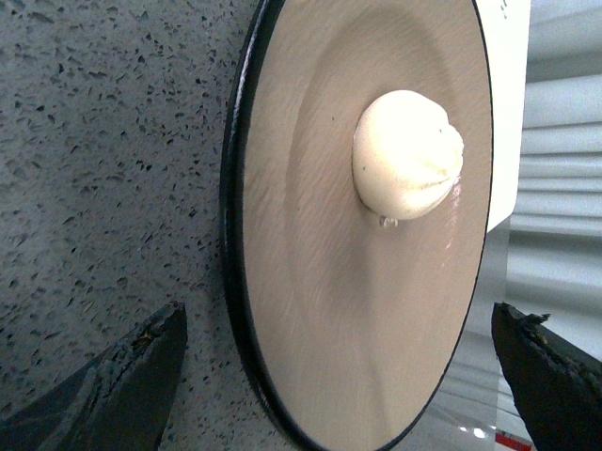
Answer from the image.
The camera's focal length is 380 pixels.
If the photo were mistakenly rotated 180 degrees and then flipped left-to-right, which side of centre would the bun be on, right or left?
Options: right | left
Answer:
right
Suppose the image is cut in two down the middle and only the right piece is saved. Is the bun in the saved piece?
Options: yes | no
Answer:
yes
